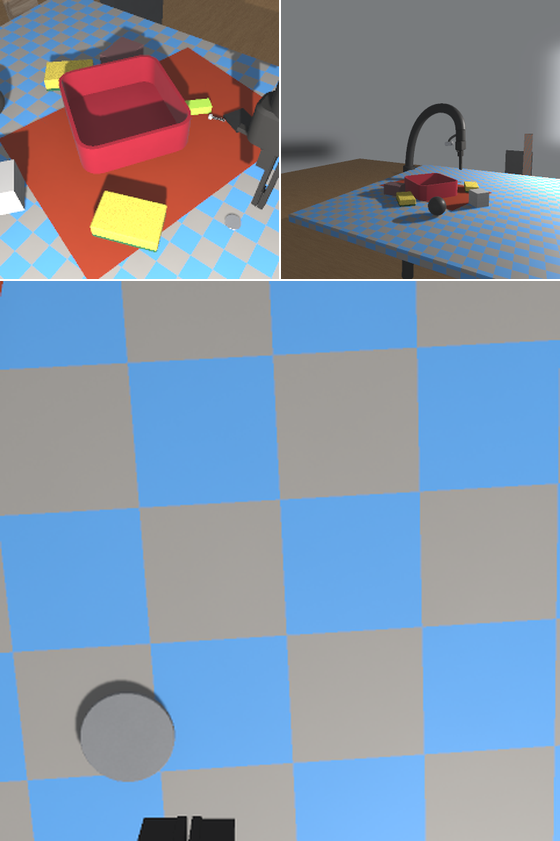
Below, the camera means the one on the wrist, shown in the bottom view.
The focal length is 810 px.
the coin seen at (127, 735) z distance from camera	20.8 cm.
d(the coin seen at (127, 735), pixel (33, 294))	11.1 cm.
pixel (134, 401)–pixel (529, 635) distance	11.7 cm.
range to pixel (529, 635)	21.2 cm.
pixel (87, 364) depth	19.3 cm.
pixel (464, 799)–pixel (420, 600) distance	5.7 cm.
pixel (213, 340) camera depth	19.4 cm.
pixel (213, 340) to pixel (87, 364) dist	3.1 cm.
